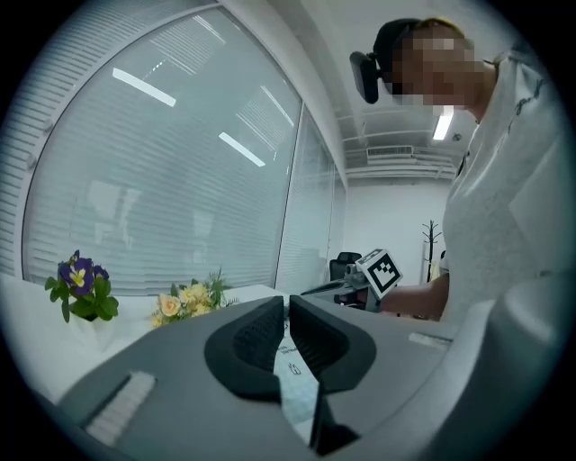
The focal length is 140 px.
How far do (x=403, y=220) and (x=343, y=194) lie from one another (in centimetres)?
135.4

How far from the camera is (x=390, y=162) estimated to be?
212.7 centimetres

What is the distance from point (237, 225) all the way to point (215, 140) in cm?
37.7

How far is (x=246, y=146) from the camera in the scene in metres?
0.587

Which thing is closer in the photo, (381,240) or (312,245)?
(312,245)

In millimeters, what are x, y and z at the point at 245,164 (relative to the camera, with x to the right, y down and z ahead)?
(-204, -311, 596)

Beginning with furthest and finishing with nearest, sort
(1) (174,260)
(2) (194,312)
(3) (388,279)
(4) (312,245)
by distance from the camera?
(4) (312,245)
(1) (174,260)
(2) (194,312)
(3) (388,279)

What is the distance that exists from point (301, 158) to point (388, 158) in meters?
2.312

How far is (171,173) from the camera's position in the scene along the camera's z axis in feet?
1.125

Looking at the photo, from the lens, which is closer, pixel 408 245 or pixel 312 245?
pixel 312 245

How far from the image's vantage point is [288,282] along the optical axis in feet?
3.132

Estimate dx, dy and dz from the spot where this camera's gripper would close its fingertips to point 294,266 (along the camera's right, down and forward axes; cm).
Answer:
(4.4, 23.7, 91.2)

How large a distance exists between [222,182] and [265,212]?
0.286 metres

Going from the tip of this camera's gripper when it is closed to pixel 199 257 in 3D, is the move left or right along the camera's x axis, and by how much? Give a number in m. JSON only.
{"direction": "left", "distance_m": 0.339}

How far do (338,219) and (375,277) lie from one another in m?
2.114

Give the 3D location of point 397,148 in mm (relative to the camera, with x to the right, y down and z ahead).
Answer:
(2140, -1594, 1992)

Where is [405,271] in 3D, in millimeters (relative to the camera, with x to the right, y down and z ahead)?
(2208, 795, 2024)

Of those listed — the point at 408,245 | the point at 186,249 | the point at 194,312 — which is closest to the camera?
the point at 194,312

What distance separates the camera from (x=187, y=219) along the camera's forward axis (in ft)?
1.342

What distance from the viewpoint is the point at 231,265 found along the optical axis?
574mm

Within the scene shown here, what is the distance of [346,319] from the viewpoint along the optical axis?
0.067 meters

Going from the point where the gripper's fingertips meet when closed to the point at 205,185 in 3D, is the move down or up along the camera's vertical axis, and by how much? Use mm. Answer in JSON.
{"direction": "up", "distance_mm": 218}

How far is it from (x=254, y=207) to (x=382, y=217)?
8.913 feet

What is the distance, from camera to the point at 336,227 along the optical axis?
2053mm

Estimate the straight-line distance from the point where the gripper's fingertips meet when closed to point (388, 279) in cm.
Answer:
19.2

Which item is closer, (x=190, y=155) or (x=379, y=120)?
(x=190, y=155)

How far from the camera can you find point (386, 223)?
2.357 metres
